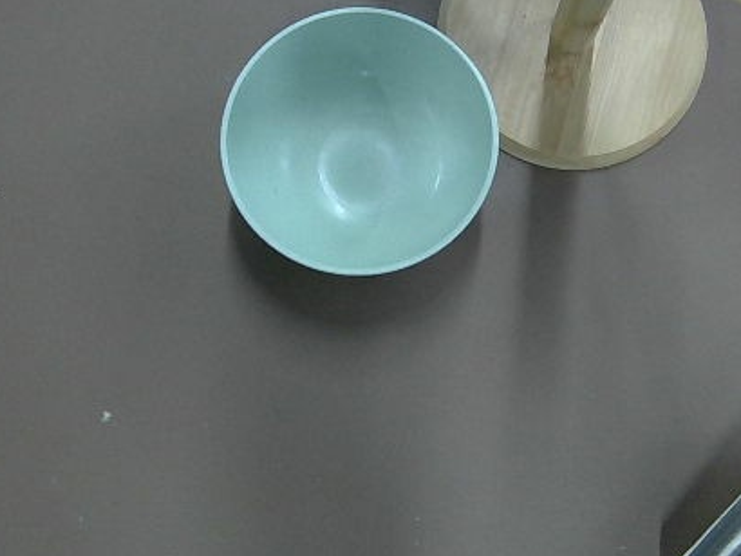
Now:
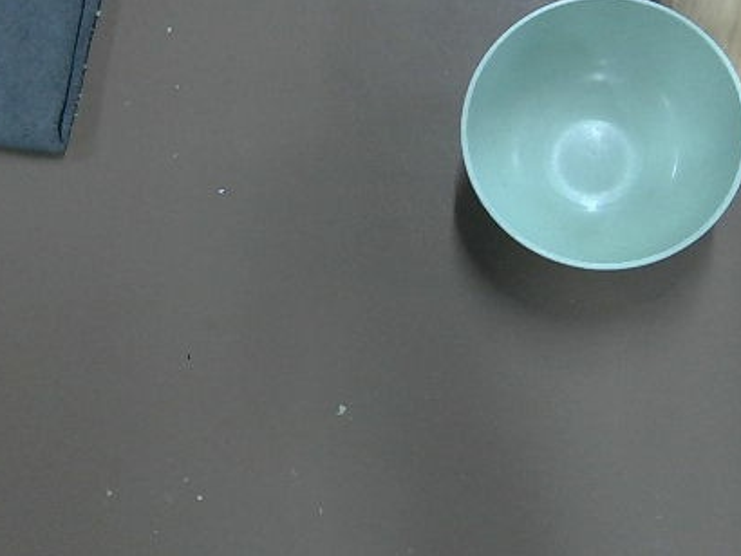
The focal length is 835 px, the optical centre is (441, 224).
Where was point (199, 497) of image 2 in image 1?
out of view
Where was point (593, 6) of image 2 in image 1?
[352, 19]
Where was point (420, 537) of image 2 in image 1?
[180, 543]
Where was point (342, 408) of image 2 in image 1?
[106, 415]
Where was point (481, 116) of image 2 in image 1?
[248, 123]
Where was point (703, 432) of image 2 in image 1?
[462, 434]
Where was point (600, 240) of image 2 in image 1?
[364, 248]
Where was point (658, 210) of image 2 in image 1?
[421, 219]
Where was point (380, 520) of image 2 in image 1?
[140, 527]
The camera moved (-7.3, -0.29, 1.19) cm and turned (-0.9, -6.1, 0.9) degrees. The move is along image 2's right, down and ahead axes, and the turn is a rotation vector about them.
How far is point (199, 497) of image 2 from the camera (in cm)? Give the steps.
Match in image 1: out of view, so can't triangulate
Estimated depth ≈ 44.1 cm
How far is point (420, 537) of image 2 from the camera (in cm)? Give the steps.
Match in image 1: (180, 543)
Lens distortion: small
With the camera's turn undone = (180, 543) rotated by (0.9, 6.1, -0.9) degrees = (281, 523)
Disparity in x = 281 − 420 = -139 px
Pixels from centre = 281 − 441 = -160 px
Depth = (focal length × move right − pixels from centre × move ahead) / disparity = (835 × (-7.3) − (-160) × 1.19) / (-139) = (-6095.5 − (-190.4)) / (-139) = -5905.1 / (-139) = 42.5 cm
